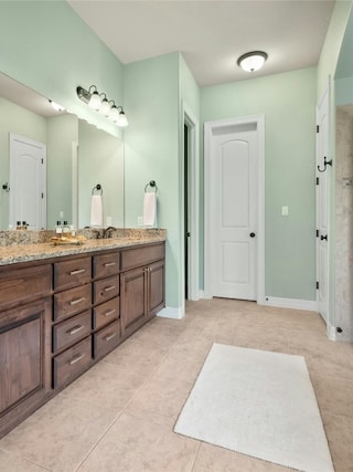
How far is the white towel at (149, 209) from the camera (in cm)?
310.9
